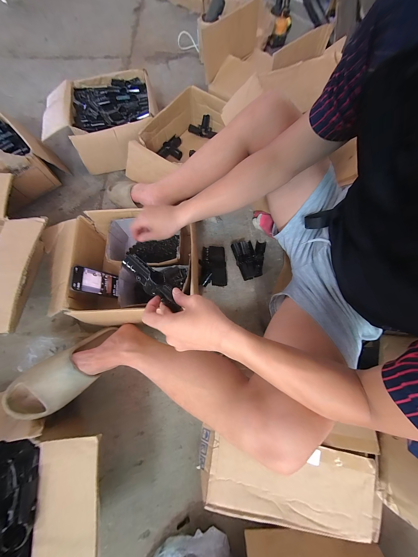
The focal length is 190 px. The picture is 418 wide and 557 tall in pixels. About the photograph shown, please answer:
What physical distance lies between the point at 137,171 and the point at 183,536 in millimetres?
995

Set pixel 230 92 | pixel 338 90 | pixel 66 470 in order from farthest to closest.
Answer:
1. pixel 230 92
2. pixel 66 470
3. pixel 338 90

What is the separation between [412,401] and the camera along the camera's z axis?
0.198 meters

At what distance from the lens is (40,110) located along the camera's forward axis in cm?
91.8

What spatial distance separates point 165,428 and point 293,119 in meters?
0.806

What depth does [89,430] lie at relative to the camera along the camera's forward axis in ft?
1.546

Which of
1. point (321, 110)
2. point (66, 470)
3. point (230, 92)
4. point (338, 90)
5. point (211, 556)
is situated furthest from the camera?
point (230, 92)

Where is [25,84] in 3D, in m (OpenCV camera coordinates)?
(-0.946, -1.003, 0.965)

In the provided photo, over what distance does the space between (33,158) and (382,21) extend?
2.968 ft

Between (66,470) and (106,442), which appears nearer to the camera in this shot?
(66,470)

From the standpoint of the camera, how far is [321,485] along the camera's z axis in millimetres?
353

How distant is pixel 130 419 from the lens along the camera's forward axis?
0.494 meters

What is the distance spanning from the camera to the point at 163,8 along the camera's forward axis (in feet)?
3.959

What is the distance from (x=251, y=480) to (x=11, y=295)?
0.650 m

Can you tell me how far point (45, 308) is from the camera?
1.945 ft

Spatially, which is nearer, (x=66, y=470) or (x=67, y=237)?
(x=66, y=470)

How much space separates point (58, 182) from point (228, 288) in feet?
2.570

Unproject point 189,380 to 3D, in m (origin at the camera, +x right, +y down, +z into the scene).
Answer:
(-0.038, 0.199, 0.366)

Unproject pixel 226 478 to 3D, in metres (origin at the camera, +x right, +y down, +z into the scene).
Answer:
(0.033, 0.379, 0.355)

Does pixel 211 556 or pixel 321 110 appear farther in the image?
pixel 211 556

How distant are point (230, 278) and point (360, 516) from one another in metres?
0.563

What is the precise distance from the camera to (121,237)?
61.1 centimetres

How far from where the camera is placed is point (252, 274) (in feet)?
1.999
